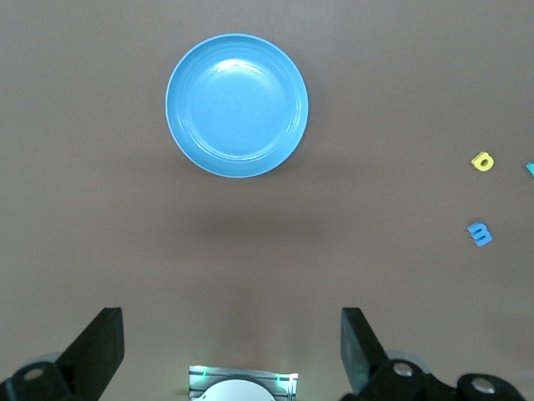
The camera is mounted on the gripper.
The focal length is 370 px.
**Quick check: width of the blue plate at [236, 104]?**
approximately 19.8 cm

